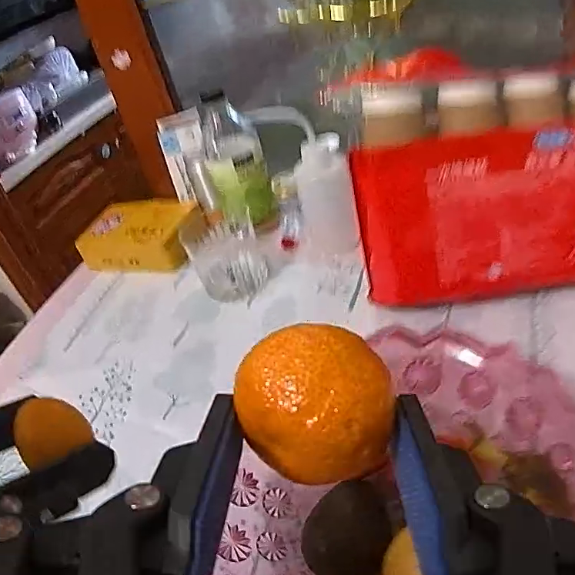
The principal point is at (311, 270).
Q: If the camera's axes are x forward, y left, z up, what are the coordinates of the dark avocado relative to the camera, in centimeters?
A: (25.7, -1.8, -15.5)
